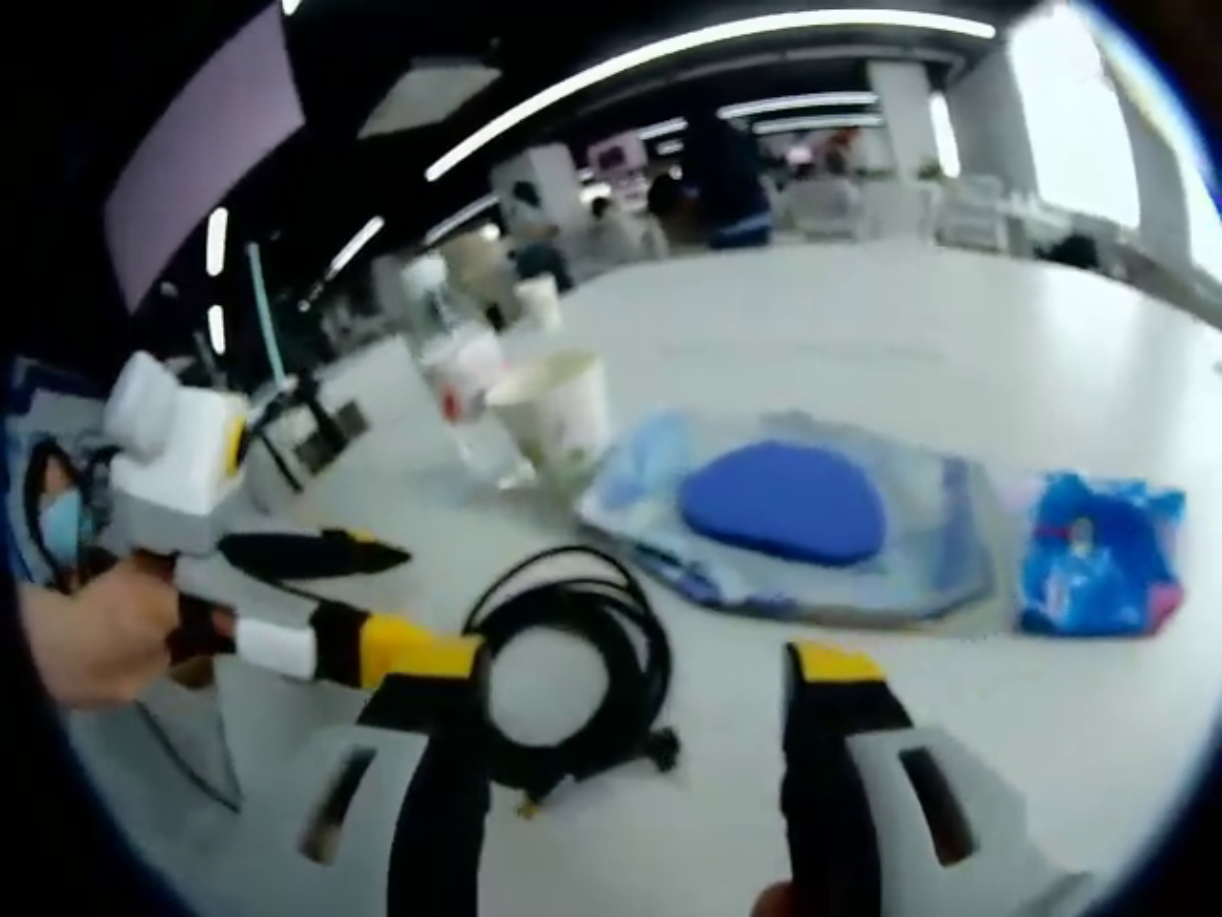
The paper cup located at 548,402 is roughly 62 mm across.
